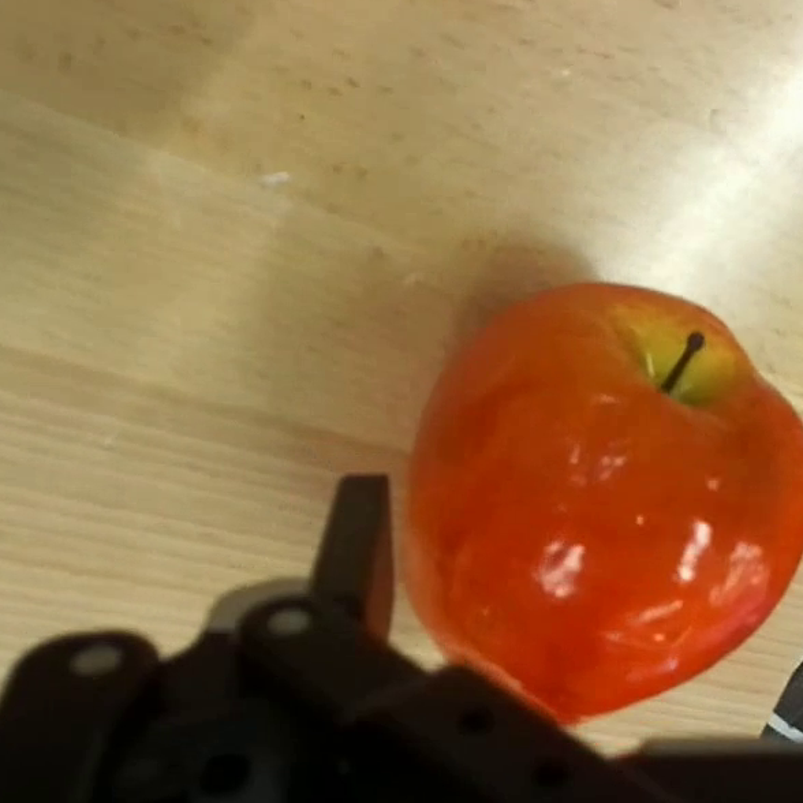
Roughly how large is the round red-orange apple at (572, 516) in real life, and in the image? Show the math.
Real size: about 7.5 cm
Edge pixels: (432, 633), (752, 368)
Size in pixels = sqrt((752 - 432)^2 + (633 - 368)^2) = 415 px
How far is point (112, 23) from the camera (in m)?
0.172
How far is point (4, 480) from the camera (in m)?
0.194
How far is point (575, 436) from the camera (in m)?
0.164
